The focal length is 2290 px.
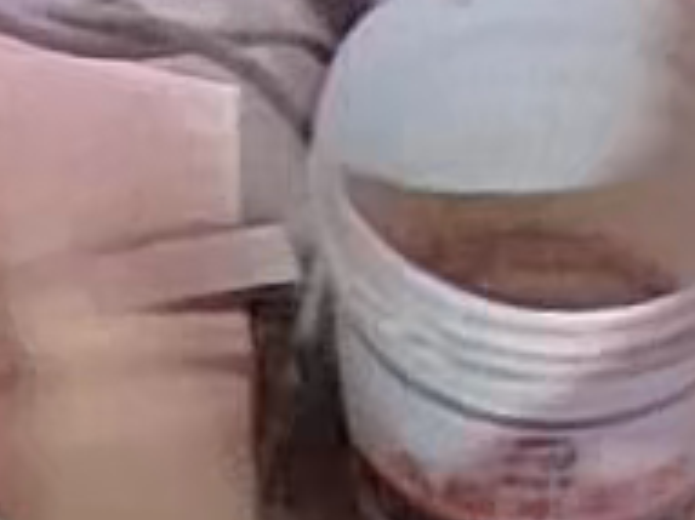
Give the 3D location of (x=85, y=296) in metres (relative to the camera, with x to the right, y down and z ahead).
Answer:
(-0.189, 0.026, 1.709)

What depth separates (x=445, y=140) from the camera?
159.0 cm

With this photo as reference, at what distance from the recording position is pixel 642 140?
62.41 inches

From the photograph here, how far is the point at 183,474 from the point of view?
1.655 meters

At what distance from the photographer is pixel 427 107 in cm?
156.3

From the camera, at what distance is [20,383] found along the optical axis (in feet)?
5.394

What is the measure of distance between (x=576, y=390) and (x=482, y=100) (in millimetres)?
273

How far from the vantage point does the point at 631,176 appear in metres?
1.611

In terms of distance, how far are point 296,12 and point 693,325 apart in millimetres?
737

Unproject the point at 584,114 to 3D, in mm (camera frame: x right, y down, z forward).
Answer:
(161, -99, 1562)

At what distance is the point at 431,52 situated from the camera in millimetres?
1521

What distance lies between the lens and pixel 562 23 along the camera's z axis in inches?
58.29

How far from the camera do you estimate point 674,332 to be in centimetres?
130.9

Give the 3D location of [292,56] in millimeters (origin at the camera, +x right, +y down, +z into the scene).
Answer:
(-40, -148, 1678)

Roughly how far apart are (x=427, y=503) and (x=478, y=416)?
11.4 centimetres

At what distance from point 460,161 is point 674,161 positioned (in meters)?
0.151

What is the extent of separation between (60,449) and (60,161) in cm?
30.7
